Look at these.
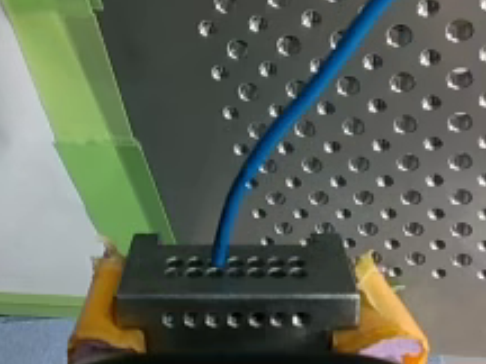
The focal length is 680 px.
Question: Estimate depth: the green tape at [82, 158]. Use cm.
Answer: 32.9

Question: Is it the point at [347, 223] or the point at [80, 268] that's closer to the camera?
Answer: point at [347, 223]

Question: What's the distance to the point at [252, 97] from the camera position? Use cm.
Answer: 28.5

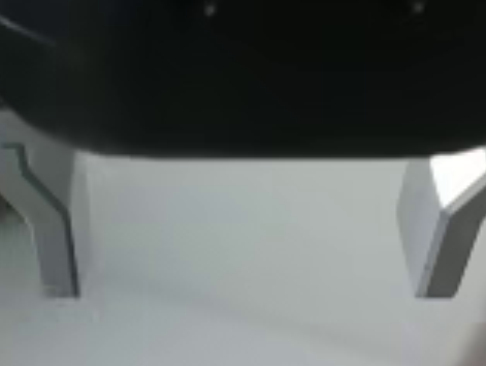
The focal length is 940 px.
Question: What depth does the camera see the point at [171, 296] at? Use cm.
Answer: 191.6

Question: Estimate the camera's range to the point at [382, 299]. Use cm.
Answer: 166.5

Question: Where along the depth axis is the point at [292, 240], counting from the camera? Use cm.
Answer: 170.7

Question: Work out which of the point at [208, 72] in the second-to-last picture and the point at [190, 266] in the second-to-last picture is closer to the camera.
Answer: point at [190, 266] in the second-to-last picture

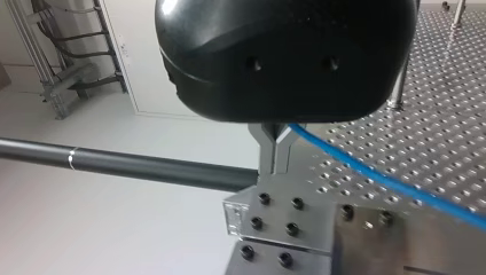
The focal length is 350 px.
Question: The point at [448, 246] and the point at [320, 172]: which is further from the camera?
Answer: point at [320, 172]

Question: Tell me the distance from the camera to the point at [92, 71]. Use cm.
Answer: 200.4

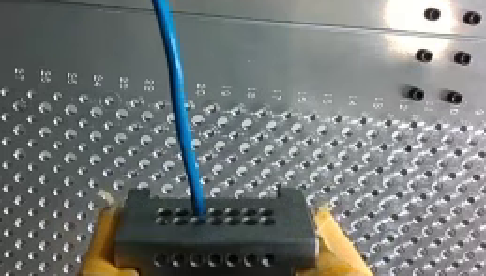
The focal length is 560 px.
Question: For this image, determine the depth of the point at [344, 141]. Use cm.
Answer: 45.9

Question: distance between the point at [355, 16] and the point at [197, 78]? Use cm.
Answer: 12.7

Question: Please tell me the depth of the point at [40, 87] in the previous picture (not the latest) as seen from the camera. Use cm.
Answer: 218.6

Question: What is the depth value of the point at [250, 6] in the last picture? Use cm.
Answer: 42.4

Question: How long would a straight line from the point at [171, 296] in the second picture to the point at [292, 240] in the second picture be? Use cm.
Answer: 33.9

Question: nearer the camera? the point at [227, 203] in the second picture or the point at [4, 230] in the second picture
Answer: point at [227, 203] in the second picture

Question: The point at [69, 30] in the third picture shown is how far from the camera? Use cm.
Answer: 186.0

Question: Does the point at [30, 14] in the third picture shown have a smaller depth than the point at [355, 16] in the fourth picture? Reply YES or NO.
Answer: NO

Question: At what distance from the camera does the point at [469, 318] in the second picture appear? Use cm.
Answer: 159.5

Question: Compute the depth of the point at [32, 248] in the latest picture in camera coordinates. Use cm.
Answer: 46.8

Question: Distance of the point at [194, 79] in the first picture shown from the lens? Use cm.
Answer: 28.2

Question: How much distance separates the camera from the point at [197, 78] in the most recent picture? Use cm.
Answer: 43.7

